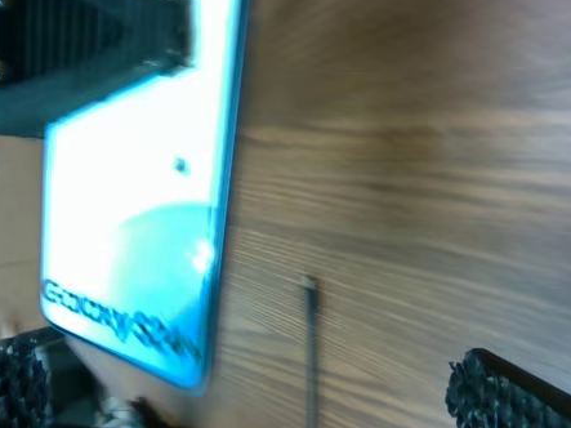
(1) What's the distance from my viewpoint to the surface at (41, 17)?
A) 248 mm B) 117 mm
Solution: B
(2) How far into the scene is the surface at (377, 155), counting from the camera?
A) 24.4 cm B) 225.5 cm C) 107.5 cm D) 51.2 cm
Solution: A
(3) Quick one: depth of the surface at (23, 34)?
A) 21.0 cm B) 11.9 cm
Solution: B
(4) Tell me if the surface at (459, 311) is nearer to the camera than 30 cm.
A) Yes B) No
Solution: A
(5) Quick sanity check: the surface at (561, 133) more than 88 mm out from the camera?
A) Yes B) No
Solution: A
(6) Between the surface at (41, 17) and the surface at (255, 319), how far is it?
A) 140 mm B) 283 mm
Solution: B
